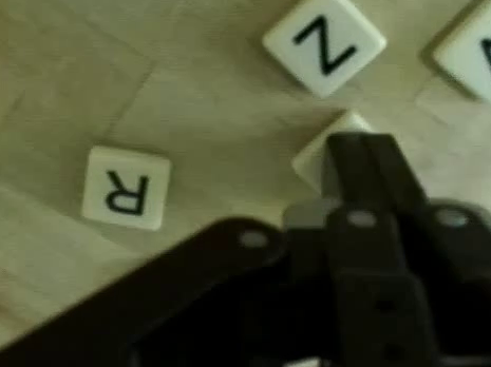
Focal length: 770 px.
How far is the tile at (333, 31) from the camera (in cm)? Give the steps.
True span ≈ 1.9 cm
Edges: (291, 72), (358, 9)
Span in the image = sqrt((358 - 291)^2 + (72 - 9)^2) = 92 px
Distance = focal length * true span / span in the image = 770 * 1.9 / 92 = 15.9 cm
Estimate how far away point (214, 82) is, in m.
0.169
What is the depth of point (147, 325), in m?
0.099
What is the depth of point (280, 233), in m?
0.122
